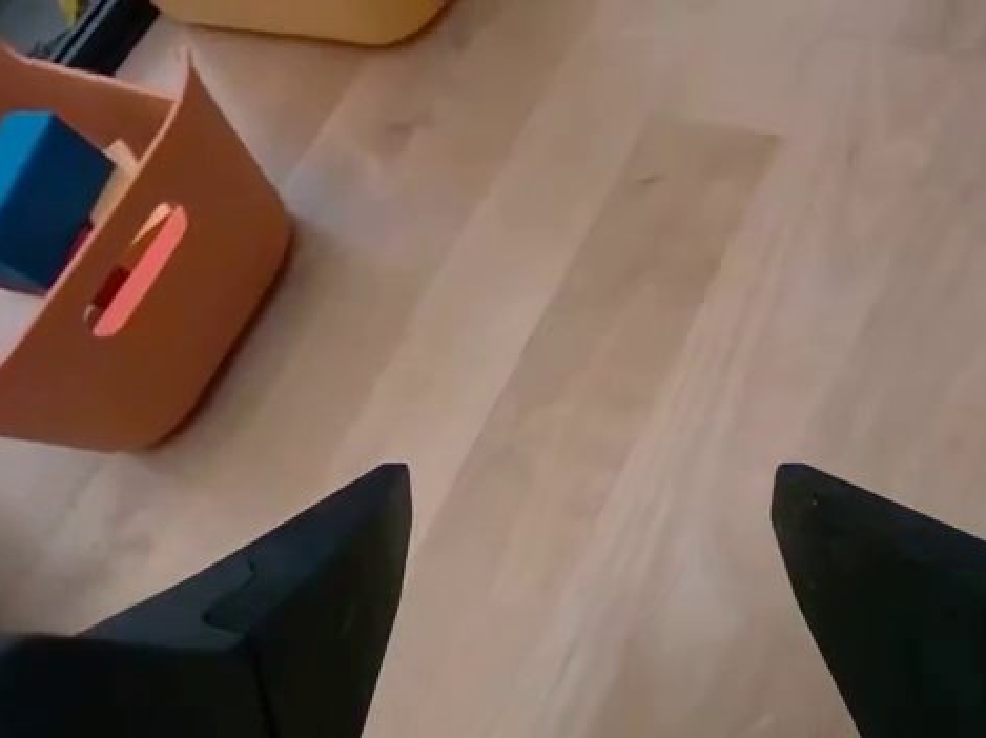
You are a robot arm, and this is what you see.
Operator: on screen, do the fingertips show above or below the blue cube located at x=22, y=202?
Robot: below
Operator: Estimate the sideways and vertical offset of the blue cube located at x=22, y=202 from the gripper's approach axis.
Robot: 20 cm to the left, 3 cm up
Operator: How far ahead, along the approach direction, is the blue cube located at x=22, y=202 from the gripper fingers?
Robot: 16 cm
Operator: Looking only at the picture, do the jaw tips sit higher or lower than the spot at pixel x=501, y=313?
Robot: lower
